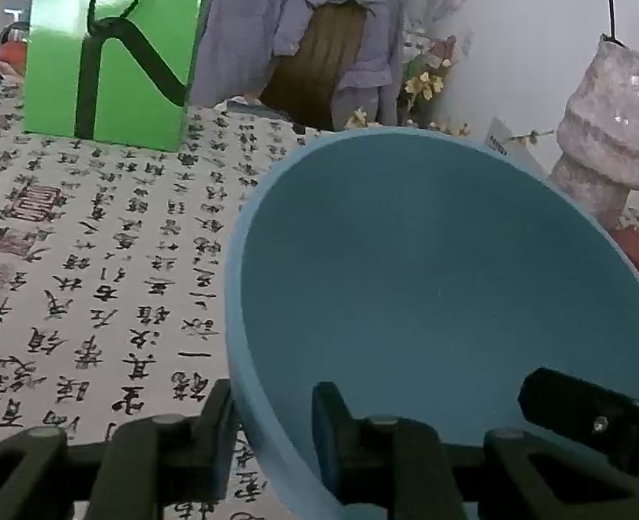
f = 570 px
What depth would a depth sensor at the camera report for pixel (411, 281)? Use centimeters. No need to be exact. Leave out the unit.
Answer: 22
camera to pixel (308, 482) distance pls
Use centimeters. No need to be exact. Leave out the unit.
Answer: 11
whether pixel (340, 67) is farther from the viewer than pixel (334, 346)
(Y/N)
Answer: Y.
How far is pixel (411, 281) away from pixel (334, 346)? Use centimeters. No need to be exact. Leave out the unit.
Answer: 4
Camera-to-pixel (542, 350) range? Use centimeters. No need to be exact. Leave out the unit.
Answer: 21
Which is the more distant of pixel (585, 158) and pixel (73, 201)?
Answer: pixel (585, 158)
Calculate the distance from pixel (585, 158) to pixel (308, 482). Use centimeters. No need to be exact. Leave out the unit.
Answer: 63
